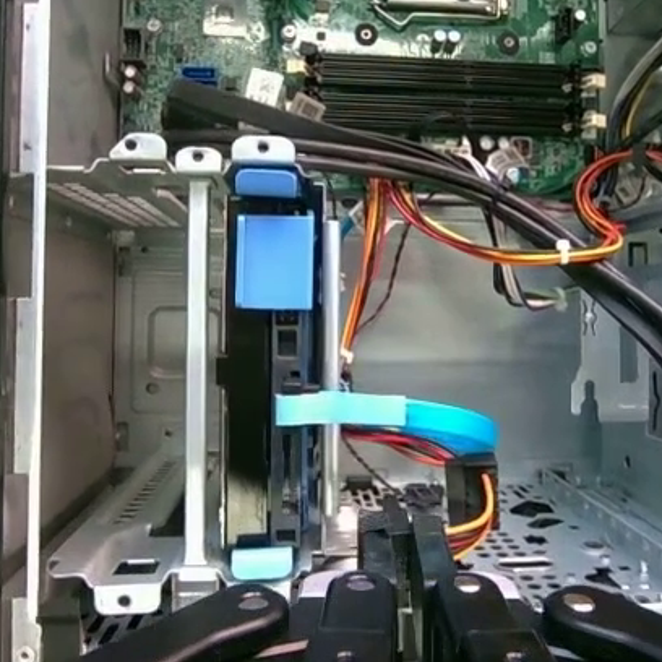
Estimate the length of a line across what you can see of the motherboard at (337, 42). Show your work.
Physical span ≈ 24.1 cm
Opposite edges: (124, 42), (599, 42)
Apparent span = 599 − 124 = 475 px
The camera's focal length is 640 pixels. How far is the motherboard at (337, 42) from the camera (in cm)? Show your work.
Depth = focal length × physical span / apparent span = 640 × 24.1 / 475 = 32.5 cm
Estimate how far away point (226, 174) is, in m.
0.180
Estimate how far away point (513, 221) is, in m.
0.264
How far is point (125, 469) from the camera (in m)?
0.316
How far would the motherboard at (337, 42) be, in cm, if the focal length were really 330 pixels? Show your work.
Depth = focal length × physical span / apparent span = 330 × 24.1 / 475 = 16.7 cm
